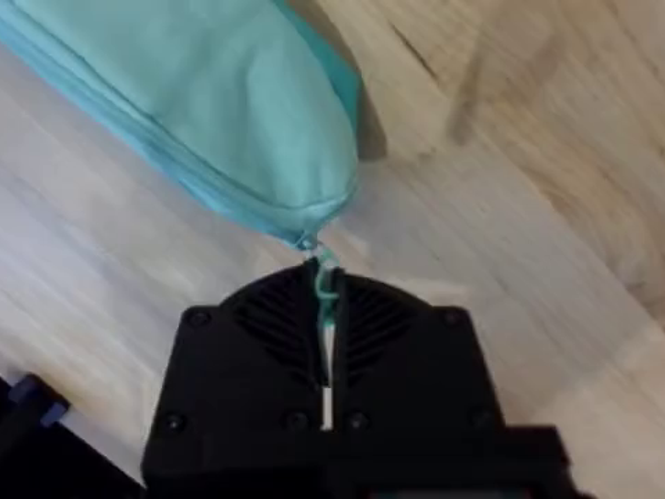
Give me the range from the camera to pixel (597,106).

~20.6 centimeters.

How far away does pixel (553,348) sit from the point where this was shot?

~27.5 centimeters.

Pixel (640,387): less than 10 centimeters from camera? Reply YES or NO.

NO.

